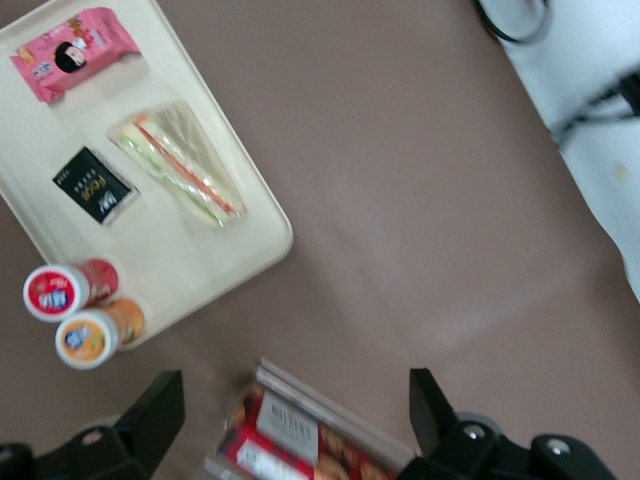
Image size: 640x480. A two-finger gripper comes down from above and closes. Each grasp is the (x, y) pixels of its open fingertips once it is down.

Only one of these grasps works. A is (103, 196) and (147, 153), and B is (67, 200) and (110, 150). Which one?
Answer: B

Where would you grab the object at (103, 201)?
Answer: [[79, 209], [122, 162]]

